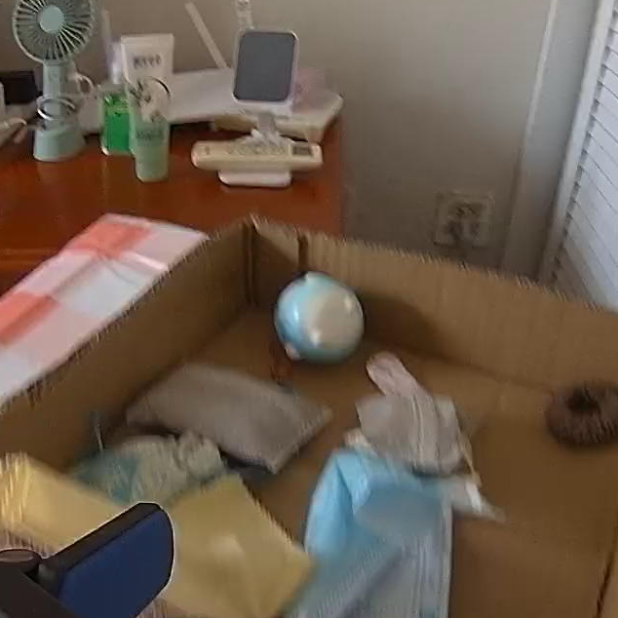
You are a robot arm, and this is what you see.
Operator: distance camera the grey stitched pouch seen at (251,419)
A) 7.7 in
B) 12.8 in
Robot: B)
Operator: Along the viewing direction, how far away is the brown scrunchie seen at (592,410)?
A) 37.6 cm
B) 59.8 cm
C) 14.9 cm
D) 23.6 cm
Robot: A)
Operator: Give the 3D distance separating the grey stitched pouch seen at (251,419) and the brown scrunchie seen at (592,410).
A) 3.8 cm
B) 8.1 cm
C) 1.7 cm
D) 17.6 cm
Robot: D)
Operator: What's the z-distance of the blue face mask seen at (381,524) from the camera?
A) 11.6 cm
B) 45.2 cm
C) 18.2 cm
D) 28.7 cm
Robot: D)
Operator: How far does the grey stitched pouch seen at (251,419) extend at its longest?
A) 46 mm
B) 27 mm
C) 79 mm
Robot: C)
